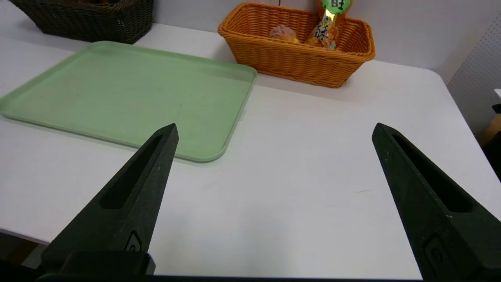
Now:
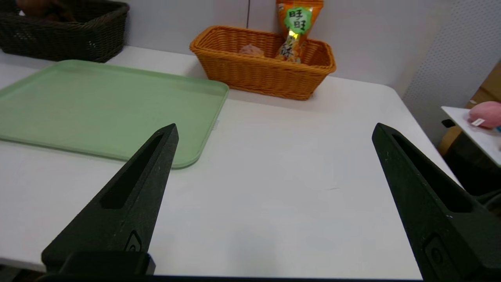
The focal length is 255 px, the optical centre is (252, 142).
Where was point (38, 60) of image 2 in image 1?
[73, 41]
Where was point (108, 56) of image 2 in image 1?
[137, 36]
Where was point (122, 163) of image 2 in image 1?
hidden
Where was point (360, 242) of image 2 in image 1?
[385, 251]
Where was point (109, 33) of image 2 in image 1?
[138, 12]
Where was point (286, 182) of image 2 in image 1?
[312, 181]
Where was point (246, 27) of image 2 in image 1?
[278, 4]
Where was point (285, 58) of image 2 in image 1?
[318, 42]
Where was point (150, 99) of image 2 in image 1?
[178, 84]
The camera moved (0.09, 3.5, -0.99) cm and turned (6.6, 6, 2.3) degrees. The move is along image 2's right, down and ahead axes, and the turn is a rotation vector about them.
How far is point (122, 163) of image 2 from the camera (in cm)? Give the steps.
Same point in image 1: hidden, so can't triangulate
Depth ≈ 35.3 cm
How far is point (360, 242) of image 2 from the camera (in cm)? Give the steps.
Same point in image 1: (385, 251)
Lens distortion: small
Without the rotation = (385, 251) rotated by (-6.6, -6, -2.3) degrees = (364, 276)
Parallax in y = 276 - 242 = 34 px
Pixels from centre = 276 - 142 = 134 px
Depth = (focal length · move down - pixels from centre · move ahead) / parallax = (255 · 3.5 - 134 · (-0.99)) / 34 = (892.5 - (-132.66)) / 34 = 1025.16 / 34 = 30.2 cm
